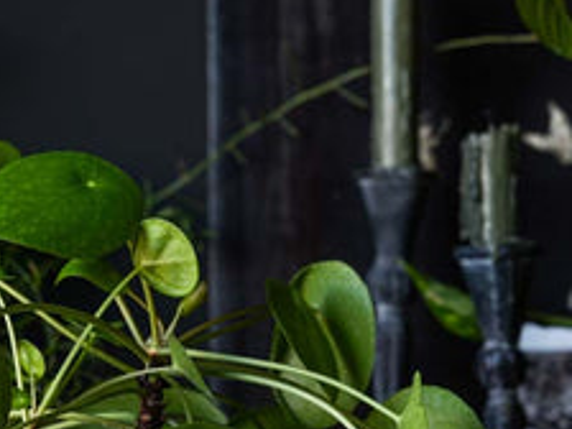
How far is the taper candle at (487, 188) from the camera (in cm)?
131.4
